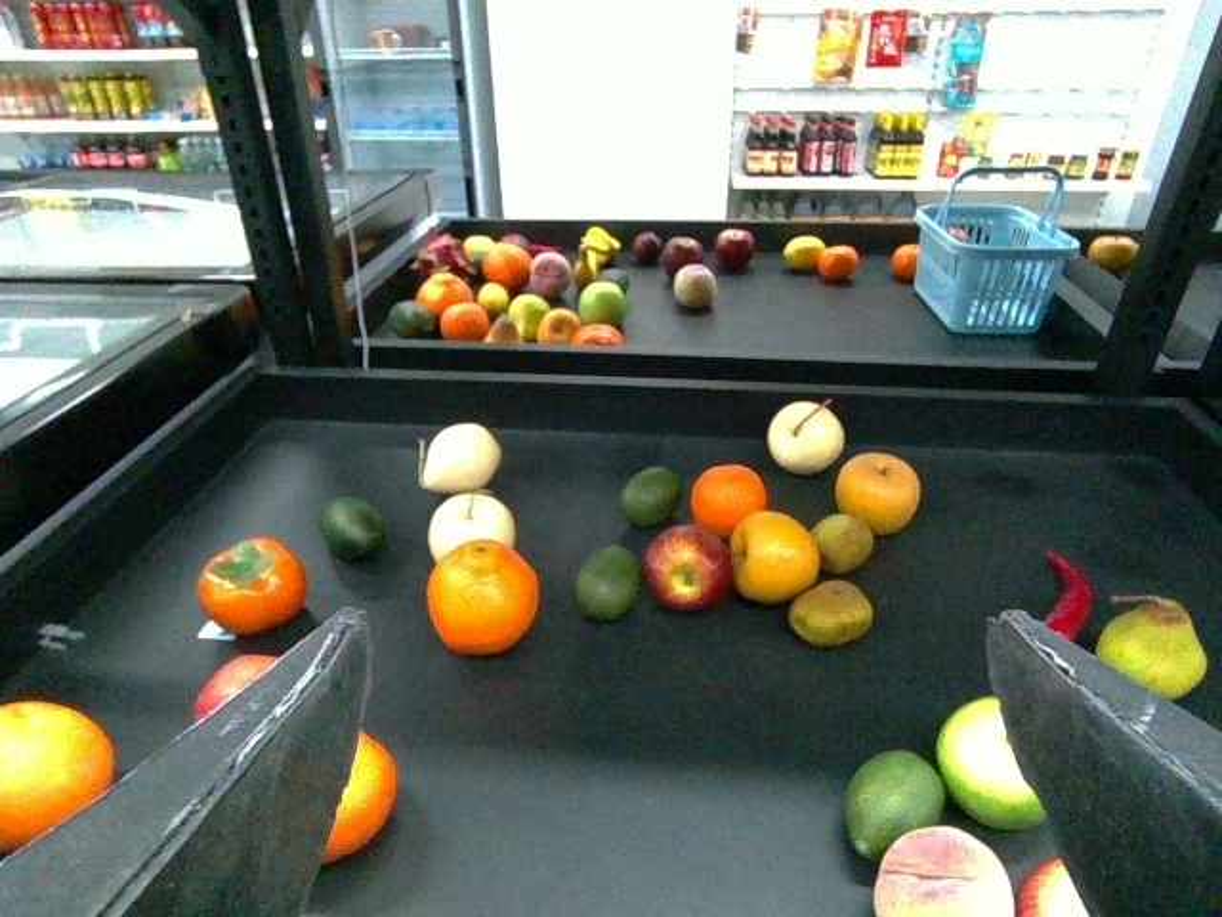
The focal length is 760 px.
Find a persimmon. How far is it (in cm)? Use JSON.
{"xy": [252, 585], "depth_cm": 66.2}
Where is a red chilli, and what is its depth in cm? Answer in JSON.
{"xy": [1072, 593], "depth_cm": 68.1}
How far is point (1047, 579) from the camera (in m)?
0.74
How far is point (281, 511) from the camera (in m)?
0.86
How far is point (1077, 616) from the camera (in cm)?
65.5
